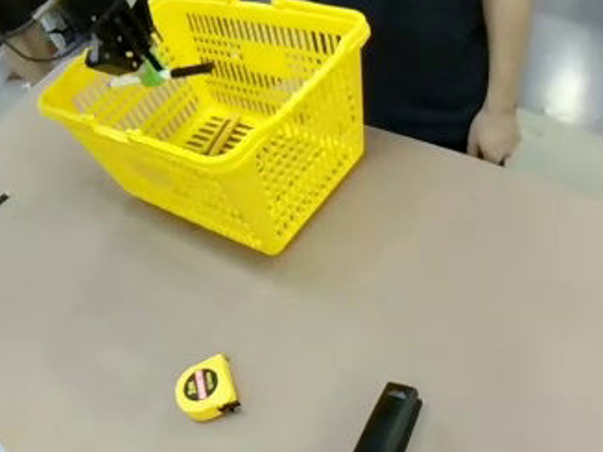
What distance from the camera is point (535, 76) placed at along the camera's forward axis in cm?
228.6

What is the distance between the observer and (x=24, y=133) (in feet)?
3.656

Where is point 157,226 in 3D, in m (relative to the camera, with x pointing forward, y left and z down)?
(0.854, 0.185, -0.001)

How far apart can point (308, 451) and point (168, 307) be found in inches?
10.02

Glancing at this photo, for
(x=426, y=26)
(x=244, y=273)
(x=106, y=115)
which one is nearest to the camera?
(x=244, y=273)

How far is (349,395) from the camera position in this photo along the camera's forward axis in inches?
24.55

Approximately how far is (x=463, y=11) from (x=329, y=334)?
1.710ft

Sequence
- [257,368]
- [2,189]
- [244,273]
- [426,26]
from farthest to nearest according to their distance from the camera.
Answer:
[2,189] > [426,26] > [244,273] > [257,368]

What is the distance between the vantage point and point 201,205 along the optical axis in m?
0.744

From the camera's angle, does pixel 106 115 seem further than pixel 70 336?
Yes

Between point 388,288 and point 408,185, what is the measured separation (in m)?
0.148

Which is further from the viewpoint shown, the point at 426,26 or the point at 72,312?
the point at 426,26

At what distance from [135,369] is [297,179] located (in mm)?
273

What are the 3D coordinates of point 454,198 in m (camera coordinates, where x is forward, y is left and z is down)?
(0.753, -0.175, -0.033)

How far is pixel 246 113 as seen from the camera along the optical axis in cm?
93.6

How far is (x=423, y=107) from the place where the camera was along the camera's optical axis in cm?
102.4

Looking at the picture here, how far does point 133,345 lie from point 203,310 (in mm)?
90

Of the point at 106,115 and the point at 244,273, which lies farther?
the point at 106,115

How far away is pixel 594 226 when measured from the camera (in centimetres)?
67.8

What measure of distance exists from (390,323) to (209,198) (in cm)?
22.9

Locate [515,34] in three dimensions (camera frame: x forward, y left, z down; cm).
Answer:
(91.9, -31.2, -28.2)

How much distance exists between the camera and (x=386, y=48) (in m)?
0.973

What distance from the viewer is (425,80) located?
984 millimetres
